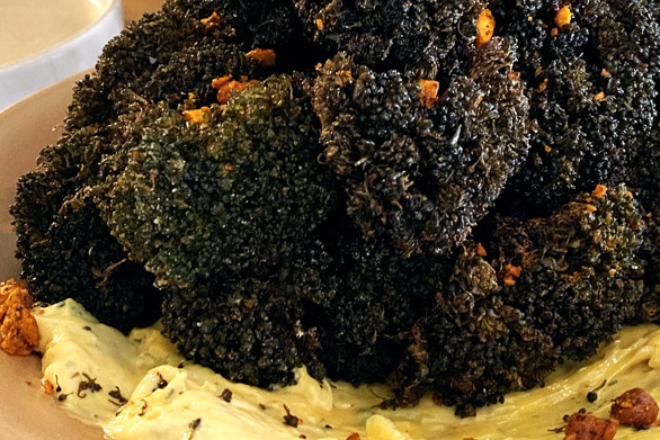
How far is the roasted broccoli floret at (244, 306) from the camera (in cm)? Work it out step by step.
Endpoints: (161, 312), (323, 312)
Real size ~ 4.2 cm
Size in the image = 323 - 161 = 162 px
Focal length ~ 980 px
Depth = focal length * real size / size in the image = 980 * 4.2 / 162 = 25.4 cm
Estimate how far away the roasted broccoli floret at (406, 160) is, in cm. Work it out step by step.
Endpoints: (319, 141), (529, 141)
Real size ~ 5.0 cm
Size in the image = 529 - 319 = 210 px
Depth = focal length * real size / size in the image = 980 * 5.0 / 210 = 23.3 cm
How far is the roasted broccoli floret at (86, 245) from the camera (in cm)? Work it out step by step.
Endpoints: (62, 133), (128, 330)
Real size ~ 5.8 cm
Size in the image = sqrt((128 - 62)**2 + (330 - 133)**2) = 208 px
Depth = focal length * real size / size in the image = 980 * 5.8 / 208 = 27.3 cm
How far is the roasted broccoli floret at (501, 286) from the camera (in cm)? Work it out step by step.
Endpoints: (390, 383), (643, 276)
Real size ~ 7.3 cm
Size in the image = sqrt((643 - 390)**2 + (383 - 276)**2) = 275 px
Depth = focal length * real size / size in the image = 980 * 7.3 / 275 = 26.0 cm
